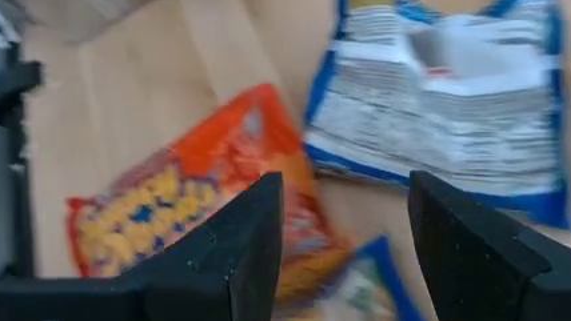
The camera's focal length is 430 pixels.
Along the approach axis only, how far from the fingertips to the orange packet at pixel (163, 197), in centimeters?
Approx. 9.8 cm.

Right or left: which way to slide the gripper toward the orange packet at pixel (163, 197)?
Left.

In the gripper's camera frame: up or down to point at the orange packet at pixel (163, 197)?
Down.

